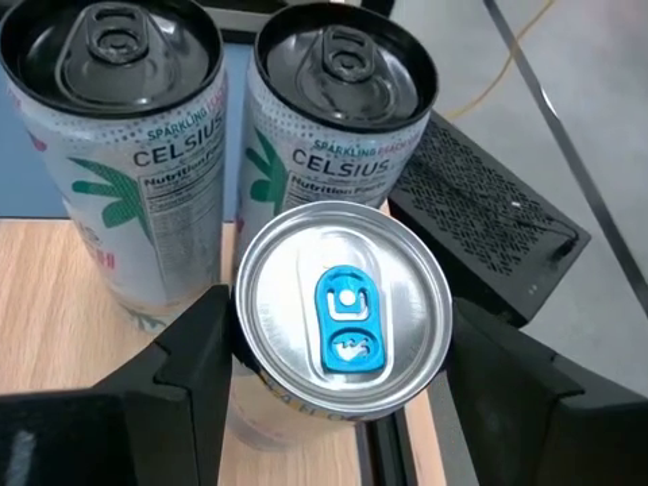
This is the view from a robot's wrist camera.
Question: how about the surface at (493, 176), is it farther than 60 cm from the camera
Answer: yes

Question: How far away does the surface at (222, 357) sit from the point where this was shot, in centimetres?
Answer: Approximately 8.2 cm.

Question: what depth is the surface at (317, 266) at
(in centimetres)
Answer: Maybe 10.7 cm.

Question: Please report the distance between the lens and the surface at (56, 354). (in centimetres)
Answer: Roughly 20.8 cm from the viewpoint.

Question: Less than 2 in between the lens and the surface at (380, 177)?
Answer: no

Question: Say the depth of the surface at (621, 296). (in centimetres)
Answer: Roughly 144.2 cm.

